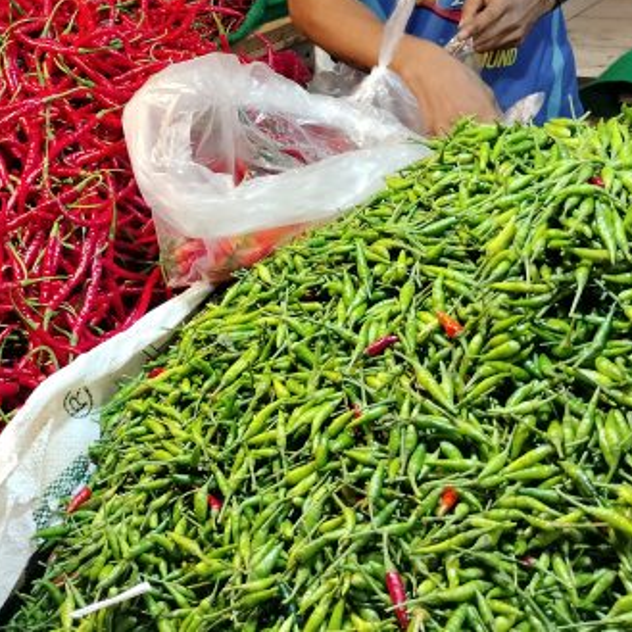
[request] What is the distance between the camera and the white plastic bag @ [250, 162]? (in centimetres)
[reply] 143.8 cm
